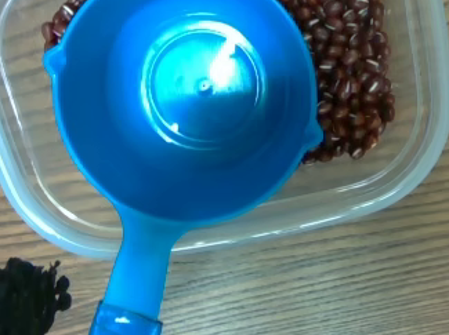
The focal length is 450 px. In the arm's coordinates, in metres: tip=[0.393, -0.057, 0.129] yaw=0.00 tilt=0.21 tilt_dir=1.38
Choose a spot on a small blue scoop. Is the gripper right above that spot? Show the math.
Small blue scoop: at (180, 65)
Spot straight below the gripper: (266, 189)
Offset right in the image: about -0.035 m
Offset up in the image: about 0.038 m
Image right, in the arm's axes = (cos(yaw), sin(yaw)) = (cos(0.00), sin(0.00)) = (1.000, 0.000)
Image up, in the arm's axes = (-sin(yaw), cos(yaw)) = (0.000, 1.000)
Move = offset right * image right + offset up * image up = -0.035 * (1.000, 0.000) + 0.038 * (0.000, 1.000) = (-0.035, 0.038) m
Goal = tip + move = (0.393, -0.057) + (-0.035, 0.038) = (0.358, -0.019) m
Distance to move = sqrt((-0.035)^2 + 0.038^2) = 0.052 m
Lined up (within 0.02 m)? 0.052 >= 0.02, so no
